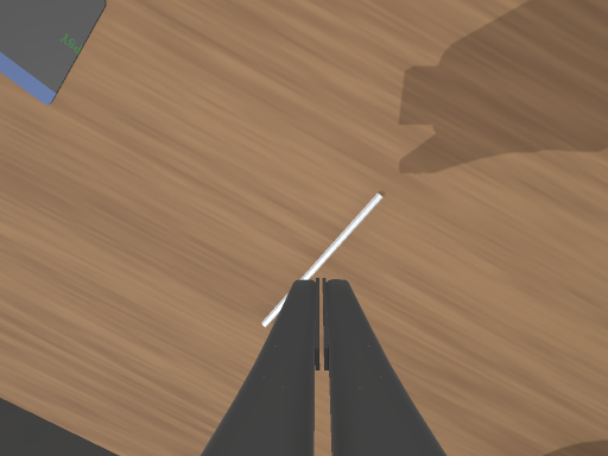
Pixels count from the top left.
Determine whether the surface at x=229, y=296 is positioned at a distance of less than 100 mm from the camera. no
Quick one: depth of the surface at x=368, y=198 (mm)? Digits only. 174
Is the surface at x=268, y=112 nearer to the point the photo was taken from than the surface at x=75, y=441? yes
